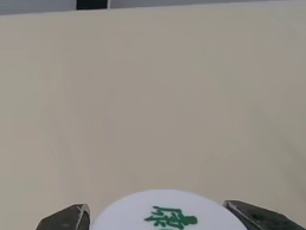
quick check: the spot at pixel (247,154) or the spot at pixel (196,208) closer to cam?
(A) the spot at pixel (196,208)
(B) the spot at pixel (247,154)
A

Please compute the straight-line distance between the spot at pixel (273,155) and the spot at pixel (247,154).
0.8in.

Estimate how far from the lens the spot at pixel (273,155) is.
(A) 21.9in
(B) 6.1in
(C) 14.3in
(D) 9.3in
C

